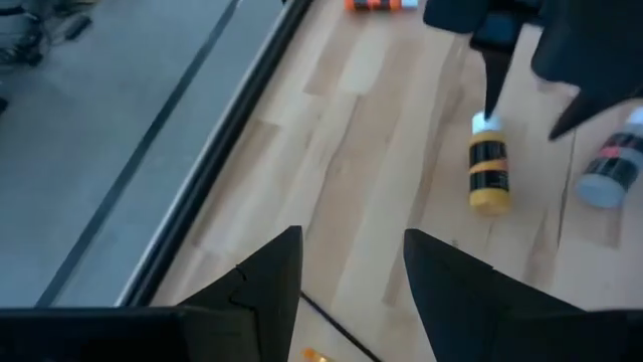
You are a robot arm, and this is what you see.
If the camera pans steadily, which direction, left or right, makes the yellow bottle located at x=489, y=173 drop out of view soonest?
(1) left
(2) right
1
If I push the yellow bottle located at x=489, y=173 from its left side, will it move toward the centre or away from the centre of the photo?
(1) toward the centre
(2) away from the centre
2
